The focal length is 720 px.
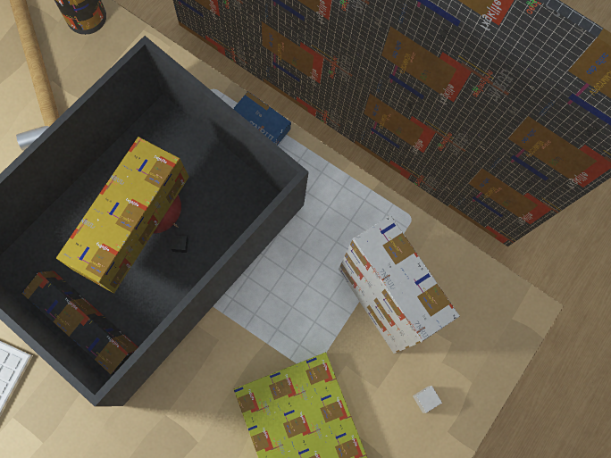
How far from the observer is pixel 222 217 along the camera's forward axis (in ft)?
3.675

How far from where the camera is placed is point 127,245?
96.3 centimetres

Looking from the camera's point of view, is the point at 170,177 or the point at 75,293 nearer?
the point at 170,177

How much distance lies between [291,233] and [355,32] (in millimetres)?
630

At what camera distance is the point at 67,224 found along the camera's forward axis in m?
1.108

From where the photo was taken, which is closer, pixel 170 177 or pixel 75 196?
pixel 170 177

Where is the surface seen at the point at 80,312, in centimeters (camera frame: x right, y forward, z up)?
(-31.6, 102.6, -11.8)

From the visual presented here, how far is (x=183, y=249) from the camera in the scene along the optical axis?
108.4 centimetres

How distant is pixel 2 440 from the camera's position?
103.5cm

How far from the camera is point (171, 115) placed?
1.155 m

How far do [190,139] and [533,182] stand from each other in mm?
855

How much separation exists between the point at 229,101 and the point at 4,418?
0.579 meters

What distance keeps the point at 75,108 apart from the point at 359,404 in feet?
1.902

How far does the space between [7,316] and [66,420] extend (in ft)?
0.709

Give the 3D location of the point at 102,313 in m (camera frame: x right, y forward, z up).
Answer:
(-0.301, 1.079, -0.125)

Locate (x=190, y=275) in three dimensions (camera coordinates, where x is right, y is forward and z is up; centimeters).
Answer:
(-17.3, 109.7, -7.0)

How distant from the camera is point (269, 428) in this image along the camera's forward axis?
3.371 feet

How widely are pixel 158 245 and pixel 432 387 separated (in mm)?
461

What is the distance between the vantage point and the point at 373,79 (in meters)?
1.694

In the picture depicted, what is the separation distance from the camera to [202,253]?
1106 millimetres
